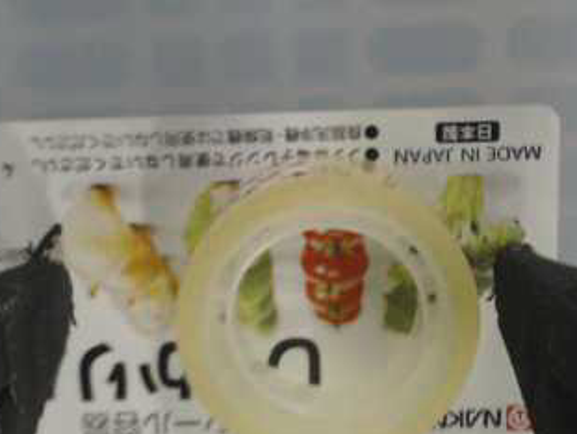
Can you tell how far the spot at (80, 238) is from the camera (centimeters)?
17.7 cm
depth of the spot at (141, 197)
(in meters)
0.176 m
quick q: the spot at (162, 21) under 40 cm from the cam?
Yes
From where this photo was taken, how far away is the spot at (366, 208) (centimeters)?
17.4 cm
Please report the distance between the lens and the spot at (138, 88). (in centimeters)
17.3 cm
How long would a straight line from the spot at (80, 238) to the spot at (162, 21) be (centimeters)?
3.4 cm
